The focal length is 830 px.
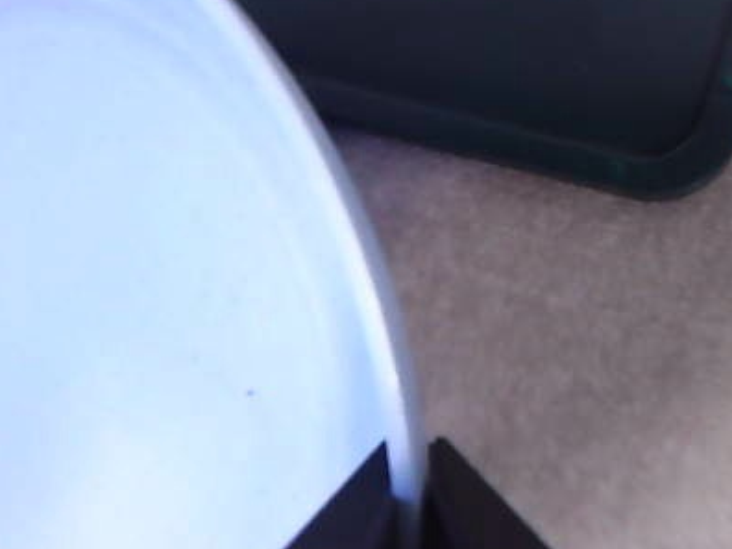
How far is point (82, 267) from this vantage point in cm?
16.1

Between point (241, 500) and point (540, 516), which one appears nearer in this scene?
point (241, 500)

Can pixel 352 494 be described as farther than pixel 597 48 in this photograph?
No

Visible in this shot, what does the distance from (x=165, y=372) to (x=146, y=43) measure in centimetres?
5.8

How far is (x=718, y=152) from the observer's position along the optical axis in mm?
241

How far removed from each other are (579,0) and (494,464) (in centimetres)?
15.0

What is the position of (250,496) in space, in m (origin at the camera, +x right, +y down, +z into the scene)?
(-0.020, 0.038, 0.146)

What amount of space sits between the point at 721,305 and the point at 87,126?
181 millimetres

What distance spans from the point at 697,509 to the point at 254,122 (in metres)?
0.178

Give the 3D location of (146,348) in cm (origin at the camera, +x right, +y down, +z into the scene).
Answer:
(-4.0, 1.4, 15.6)

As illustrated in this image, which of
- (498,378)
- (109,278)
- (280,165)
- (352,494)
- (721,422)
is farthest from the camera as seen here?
(498,378)

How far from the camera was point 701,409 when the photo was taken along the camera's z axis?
0.779 ft

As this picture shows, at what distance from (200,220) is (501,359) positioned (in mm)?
140

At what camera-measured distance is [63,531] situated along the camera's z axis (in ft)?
0.568

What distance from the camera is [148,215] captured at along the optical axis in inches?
5.85

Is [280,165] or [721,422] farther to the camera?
[721,422]

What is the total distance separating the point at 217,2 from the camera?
106mm

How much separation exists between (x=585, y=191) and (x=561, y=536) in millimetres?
105

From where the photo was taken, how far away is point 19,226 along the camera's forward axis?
16.8 cm

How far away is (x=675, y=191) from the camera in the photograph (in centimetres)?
24.4

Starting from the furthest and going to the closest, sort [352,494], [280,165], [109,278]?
1. [109,278]
2. [280,165]
3. [352,494]

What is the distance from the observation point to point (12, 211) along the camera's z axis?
0.552ft

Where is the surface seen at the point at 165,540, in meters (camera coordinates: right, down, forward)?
(-0.037, 0.049, 0.158)
